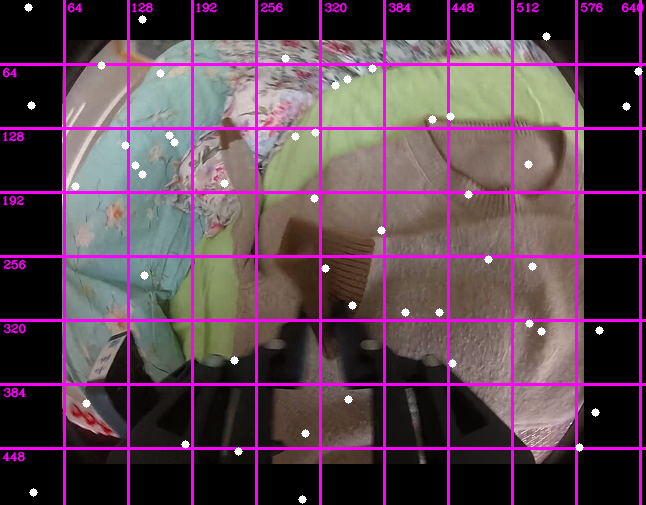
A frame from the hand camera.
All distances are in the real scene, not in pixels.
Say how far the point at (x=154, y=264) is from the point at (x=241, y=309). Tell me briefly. My estimate is 38.2 cm.
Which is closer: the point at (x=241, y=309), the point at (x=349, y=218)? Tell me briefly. Looks like the point at (x=349, y=218).
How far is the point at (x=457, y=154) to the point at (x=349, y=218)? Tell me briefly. About 11.5 cm, straight-line.
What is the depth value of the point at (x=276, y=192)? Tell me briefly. It's roughly 31.9 cm from the lens.
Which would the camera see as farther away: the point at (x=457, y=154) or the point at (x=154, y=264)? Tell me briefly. The point at (x=154, y=264), it's more distant.
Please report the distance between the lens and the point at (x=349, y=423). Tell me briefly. Roughly 10.2 cm from the viewpoint.
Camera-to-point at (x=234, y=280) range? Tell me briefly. I'd estimate 31.4 cm.
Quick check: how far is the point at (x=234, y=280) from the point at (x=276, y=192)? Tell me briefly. 16.4 cm or so.
